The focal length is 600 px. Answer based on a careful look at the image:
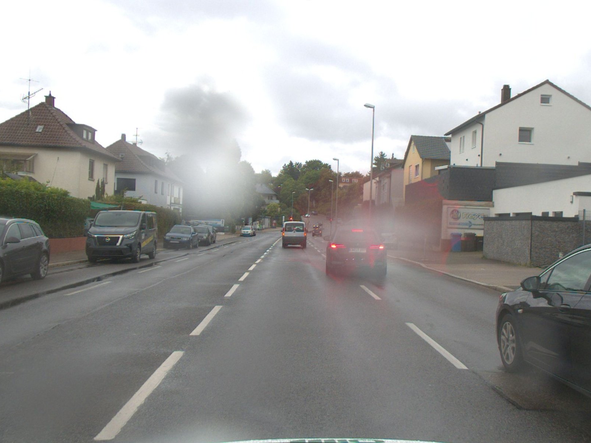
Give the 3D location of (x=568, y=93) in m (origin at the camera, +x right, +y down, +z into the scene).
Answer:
(19.83, -8.82, 42.92)

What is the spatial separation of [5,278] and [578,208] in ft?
63.6

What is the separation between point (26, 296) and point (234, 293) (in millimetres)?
4292

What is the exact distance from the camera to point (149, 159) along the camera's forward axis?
70047 mm

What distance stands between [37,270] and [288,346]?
31.2 feet

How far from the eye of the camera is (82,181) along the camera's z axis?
45.4m

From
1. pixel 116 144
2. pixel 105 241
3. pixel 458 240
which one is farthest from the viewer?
pixel 116 144

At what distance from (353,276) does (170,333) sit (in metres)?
10.4

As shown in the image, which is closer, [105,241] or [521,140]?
[105,241]

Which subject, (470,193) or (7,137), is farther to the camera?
(7,137)

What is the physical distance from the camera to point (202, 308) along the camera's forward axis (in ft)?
36.2

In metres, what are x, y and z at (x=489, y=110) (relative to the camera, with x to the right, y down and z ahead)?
(14.15, -7.68, 43.10)

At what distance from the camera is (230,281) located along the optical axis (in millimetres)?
16344

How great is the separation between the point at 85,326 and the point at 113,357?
2.26 meters

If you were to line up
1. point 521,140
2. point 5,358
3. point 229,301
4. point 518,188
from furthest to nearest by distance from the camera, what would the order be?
point 521,140 → point 518,188 → point 229,301 → point 5,358

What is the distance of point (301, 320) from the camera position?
9613 millimetres

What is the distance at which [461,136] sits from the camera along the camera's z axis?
4935 centimetres

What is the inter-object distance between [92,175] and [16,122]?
6653mm

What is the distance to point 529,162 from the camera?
43.1m

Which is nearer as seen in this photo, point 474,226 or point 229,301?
point 229,301

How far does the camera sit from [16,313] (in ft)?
33.3

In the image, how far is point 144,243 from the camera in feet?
77.2

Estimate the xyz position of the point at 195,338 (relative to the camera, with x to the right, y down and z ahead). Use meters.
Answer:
(-1.36, 1.51, 8.11)
